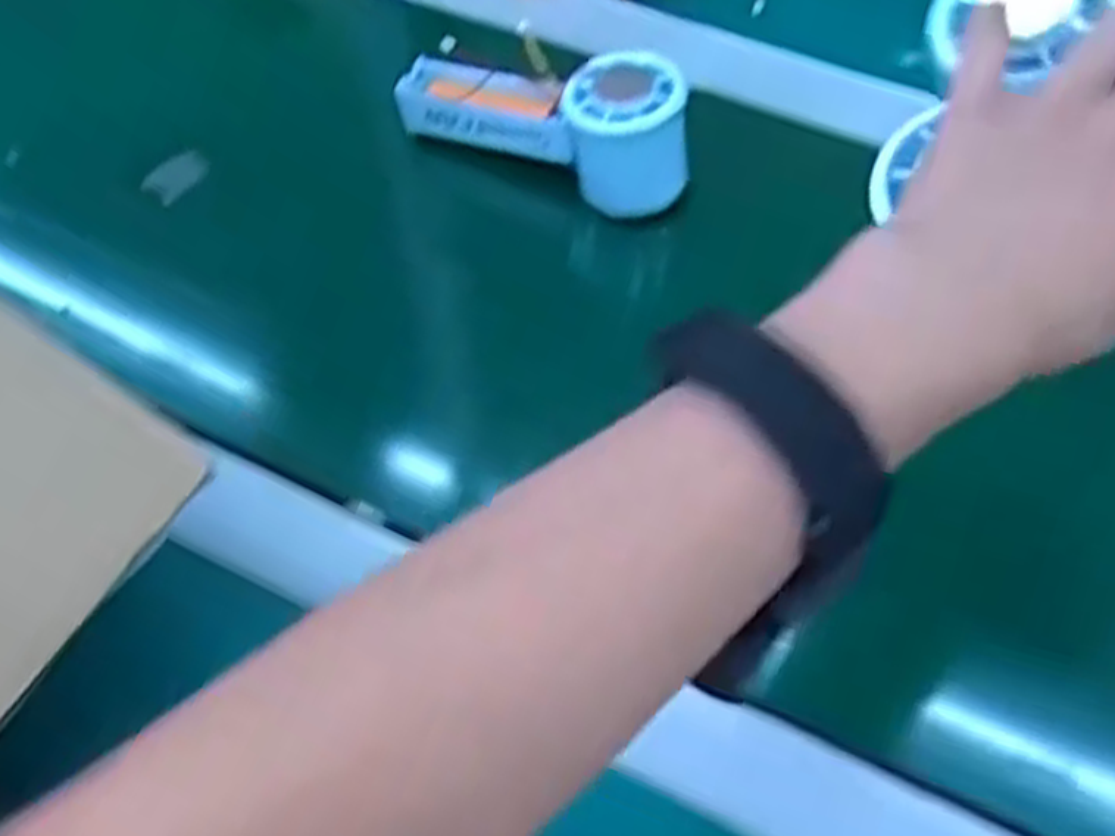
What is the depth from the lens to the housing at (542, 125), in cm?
59.2
